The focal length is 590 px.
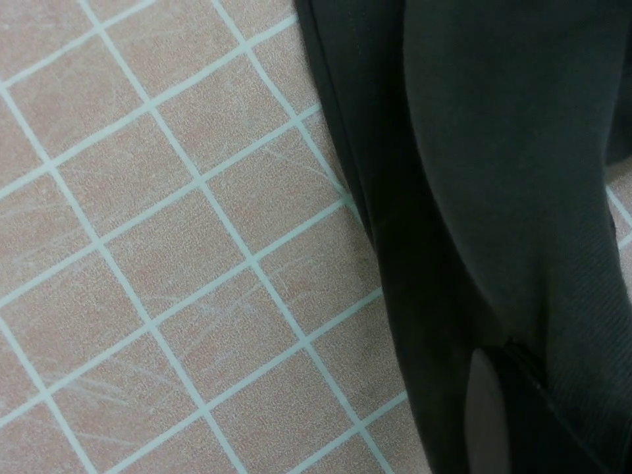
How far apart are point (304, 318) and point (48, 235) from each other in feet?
0.362

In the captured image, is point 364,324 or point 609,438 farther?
point 364,324

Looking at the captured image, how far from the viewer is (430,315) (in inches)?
9.38

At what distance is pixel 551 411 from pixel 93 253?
0.196 m

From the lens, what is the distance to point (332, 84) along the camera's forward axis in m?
0.259

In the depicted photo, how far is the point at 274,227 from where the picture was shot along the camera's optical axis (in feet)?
0.815

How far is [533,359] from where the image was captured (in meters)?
0.110

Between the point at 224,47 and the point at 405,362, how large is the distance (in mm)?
154

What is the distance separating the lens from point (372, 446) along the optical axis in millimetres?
238

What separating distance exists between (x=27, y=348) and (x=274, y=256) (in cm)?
10.5

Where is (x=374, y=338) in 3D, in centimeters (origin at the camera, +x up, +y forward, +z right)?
(-4.2, 24.4, 2.4)

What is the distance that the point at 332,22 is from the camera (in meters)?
0.262

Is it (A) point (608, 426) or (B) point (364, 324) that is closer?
(A) point (608, 426)

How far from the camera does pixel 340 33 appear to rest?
0.856ft

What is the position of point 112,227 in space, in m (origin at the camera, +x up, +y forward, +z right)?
(0.004, 0.244, -0.084)

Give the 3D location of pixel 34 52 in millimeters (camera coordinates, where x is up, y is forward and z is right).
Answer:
(79, 254, -121)

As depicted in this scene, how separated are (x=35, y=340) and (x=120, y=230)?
0.179 ft

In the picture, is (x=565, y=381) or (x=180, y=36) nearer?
(x=565, y=381)

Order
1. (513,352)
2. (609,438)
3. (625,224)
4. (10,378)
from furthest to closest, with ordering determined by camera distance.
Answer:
(625,224) > (10,378) > (513,352) > (609,438)

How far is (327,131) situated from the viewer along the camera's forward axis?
257 mm

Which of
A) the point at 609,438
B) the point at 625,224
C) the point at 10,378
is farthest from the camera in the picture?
the point at 625,224

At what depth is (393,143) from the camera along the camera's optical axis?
0.829ft

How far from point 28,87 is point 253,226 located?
0.371ft
